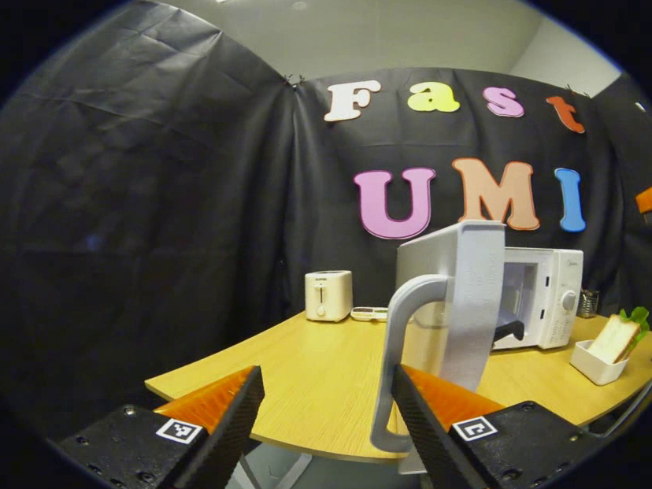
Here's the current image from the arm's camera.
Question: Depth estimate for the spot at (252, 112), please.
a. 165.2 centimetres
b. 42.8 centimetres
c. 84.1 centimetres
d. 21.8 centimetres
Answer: c

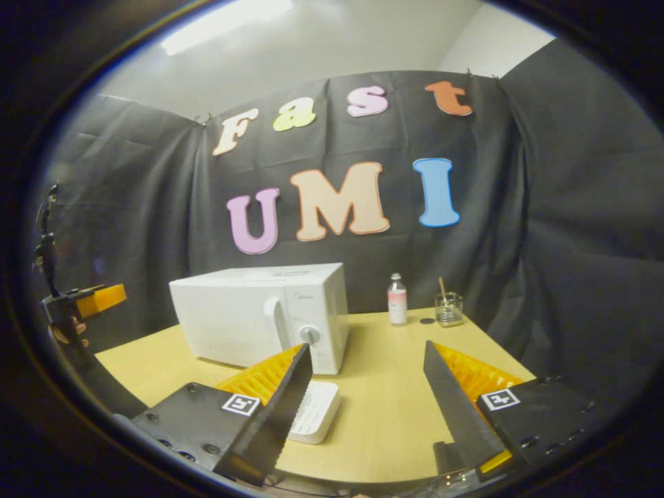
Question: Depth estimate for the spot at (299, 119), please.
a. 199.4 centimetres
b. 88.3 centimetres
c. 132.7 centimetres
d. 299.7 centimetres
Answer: b

